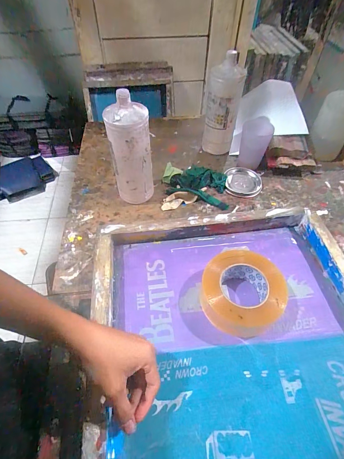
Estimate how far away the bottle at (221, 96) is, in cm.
65.4
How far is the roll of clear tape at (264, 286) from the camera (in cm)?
44.3
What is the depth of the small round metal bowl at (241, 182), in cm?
64.9
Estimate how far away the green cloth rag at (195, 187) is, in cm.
63.7
